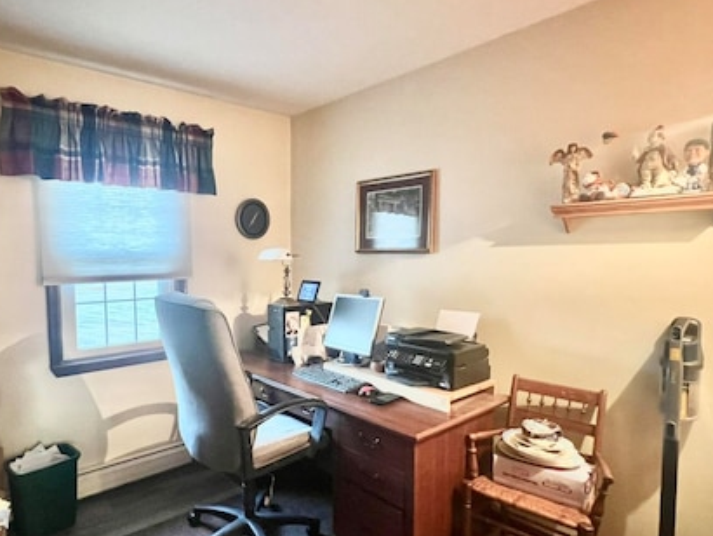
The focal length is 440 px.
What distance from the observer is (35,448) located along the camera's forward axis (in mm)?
1924

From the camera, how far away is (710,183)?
68.4 inches

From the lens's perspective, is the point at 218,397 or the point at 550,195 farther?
the point at 550,195

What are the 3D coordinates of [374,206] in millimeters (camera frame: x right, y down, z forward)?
(76, -361, 2735)

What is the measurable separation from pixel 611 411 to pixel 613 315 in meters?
0.39

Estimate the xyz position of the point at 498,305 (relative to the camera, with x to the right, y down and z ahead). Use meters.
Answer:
(0.65, 0.19, 2.28)

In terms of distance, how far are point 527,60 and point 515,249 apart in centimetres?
84

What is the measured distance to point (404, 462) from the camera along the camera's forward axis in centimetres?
168

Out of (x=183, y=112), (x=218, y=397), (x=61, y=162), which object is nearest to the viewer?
(x=218, y=397)

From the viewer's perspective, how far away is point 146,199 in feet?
7.85

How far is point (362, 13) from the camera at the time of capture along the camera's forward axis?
1.91 metres

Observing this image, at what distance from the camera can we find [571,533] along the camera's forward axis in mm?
1975

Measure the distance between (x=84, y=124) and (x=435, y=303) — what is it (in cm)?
207

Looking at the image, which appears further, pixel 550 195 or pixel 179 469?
pixel 179 469

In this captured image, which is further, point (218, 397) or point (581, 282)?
point (581, 282)

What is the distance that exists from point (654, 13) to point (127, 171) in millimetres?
2363

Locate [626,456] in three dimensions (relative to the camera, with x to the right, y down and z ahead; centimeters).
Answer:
(105, 77, 195)

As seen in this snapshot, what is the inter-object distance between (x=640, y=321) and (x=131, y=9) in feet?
7.71

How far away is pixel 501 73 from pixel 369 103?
0.78 metres

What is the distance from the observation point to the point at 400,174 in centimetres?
261

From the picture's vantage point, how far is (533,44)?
2.17 metres

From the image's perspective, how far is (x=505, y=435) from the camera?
188 cm

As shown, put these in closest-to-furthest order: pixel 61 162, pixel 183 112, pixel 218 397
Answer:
1. pixel 218 397
2. pixel 61 162
3. pixel 183 112
